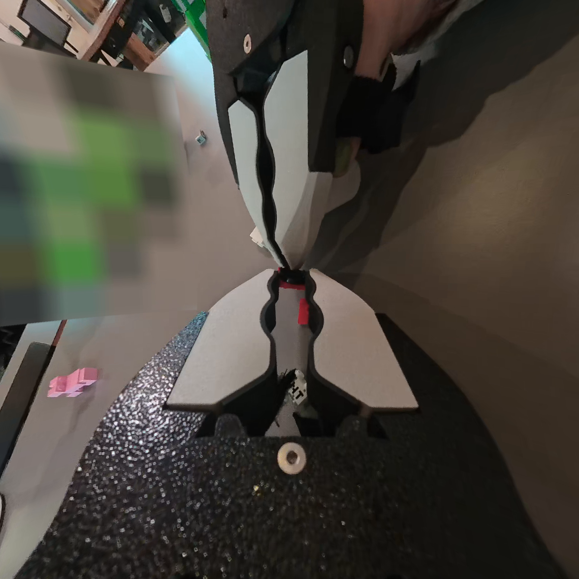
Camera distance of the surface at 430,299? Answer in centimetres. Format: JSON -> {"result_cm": 11.7}
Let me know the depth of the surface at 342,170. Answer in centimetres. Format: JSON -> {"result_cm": 12.1}
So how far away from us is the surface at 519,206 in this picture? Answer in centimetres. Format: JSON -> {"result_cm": 11.1}
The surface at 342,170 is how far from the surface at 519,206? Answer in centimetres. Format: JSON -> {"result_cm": 8.2}
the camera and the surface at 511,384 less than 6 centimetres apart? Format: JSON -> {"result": false}
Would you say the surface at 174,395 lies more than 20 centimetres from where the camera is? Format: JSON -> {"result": false}
